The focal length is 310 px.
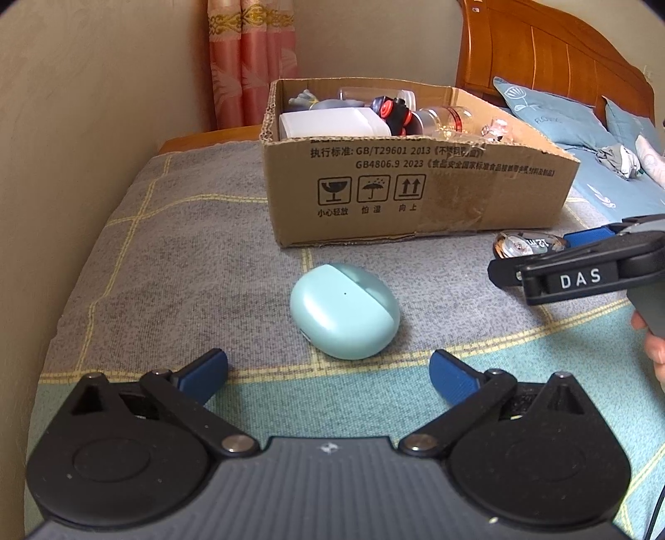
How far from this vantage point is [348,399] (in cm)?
13.0

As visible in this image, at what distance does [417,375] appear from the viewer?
13.8cm

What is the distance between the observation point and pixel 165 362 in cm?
13.7

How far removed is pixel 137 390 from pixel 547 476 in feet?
0.37

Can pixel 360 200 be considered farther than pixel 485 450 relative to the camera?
Yes

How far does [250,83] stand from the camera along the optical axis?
51.4 cm

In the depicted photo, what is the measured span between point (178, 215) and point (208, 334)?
116 mm

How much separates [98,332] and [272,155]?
14.3 centimetres

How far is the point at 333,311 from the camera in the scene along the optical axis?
0.14 metres

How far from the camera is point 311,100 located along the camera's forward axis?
0.28 m

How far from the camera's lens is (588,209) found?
0.26 m

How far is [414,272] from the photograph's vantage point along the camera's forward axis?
0.18 meters

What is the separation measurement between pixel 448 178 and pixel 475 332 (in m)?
0.09

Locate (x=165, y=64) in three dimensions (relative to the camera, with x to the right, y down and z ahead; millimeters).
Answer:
(-245, -319, 326)

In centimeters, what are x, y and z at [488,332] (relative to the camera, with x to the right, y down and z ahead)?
(8.7, 2.9, 15.4)

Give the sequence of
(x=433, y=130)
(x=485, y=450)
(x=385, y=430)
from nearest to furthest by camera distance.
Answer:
(x=485, y=450), (x=385, y=430), (x=433, y=130)

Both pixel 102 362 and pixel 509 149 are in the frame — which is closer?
pixel 102 362

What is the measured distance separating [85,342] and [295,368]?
128mm

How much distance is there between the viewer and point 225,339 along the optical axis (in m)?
0.15

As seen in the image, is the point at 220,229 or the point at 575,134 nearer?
the point at 220,229

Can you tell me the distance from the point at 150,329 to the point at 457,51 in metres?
1.39

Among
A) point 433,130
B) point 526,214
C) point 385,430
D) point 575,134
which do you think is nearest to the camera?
point 385,430

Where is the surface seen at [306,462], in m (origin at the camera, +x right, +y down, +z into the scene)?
(-0.005, 0.037, 0.054)
